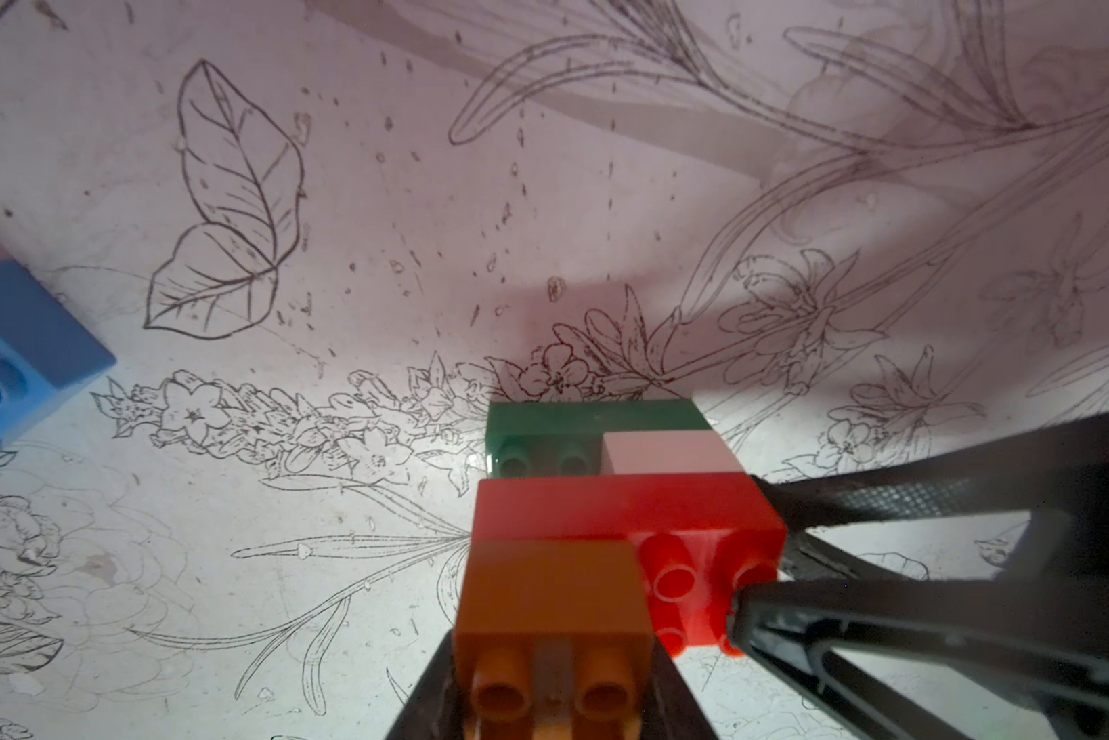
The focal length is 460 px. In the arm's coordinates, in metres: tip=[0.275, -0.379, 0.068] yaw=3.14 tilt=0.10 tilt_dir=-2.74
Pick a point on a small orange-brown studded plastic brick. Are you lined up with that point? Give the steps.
Small orange-brown studded plastic brick: pixel (552, 625)
Where the gripper would land: (557, 658)
Error right in the picture: about -0.002 m
Error up in the picture: about 0.026 m
Picture right, in the arm's axes = (cos(yaw), sin(yaw)) = (cos(3.14), sin(3.14)) = (-1.000, 0.002)
Picture up, in the arm's axes = (-sin(yaw), cos(yaw)) = (-0.002, -1.000)
Move = error right * picture right + error up * picture up = -0.002 * (-1.000, 0.002) + 0.026 * (-0.002, -1.000) = (0.002, -0.026) m
Goal = tip + move = (0.275, -0.379) + (0.002, -0.026) = (0.277, -0.405) m
Distance to move = sqrt(0.002^2 + (-0.026)^2) = 0.026 m
Lined up (within 0.02 m)? 0.026 >= 0.02, so no
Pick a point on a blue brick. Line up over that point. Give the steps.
Blue brick: pixel (15, 357)
Where the gripper would land: (557, 658)
Error right in the picture: about -0.124 m
Error up in the picture: about 0.051 m
Picture right, in the arm's axes = (cos(yaw), sin(yaw)) = (cos(3.14), sin(3.14)) = (-1.000, 0.002)
Picture up, in the arm's axes = (-sin(yaw), cos(yaw)) = (-0.002, -1.000)
Move = error right * picture right + error up * picture up = -0.124 * (-1.000, 0.002) + 0.051 * (-0.002, -1.000) = (0.124, -0.051) m
Goal = tip + move = (0.275, -0.379) + (0.124, -0.051) = (0.399, -0.430) m
Distance to move = sqrt(0.124^2 + (-0.051)^2) = 0.134 m
Lined up to begin with (within 0.02 m)? 0.134 >= 0.02, so no
